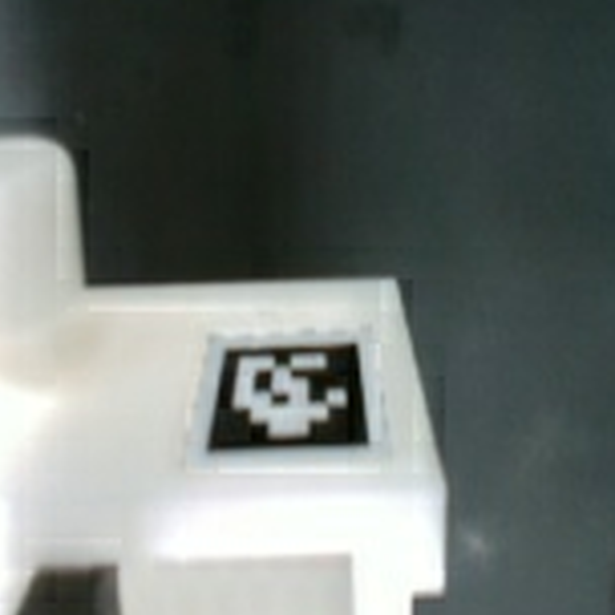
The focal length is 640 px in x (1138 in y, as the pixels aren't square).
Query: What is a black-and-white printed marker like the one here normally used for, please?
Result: Helping cameras identify and locate things
Query: Distance, point (248,273) to the spot at (107,434)? Use a full sentence.
Result: A straight line from point (248,273) to the spot at (107,434) would be 82 mm long.
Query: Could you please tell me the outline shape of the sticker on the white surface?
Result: Roughly square
Query: How far from the camera would you say the spot at (107,434) is? Use a full sentence.
Result: The camera depth at the spot at (107,434) is 84 mm.
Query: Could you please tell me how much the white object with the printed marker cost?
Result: I'm sorry, but the photo can't tell me its price.
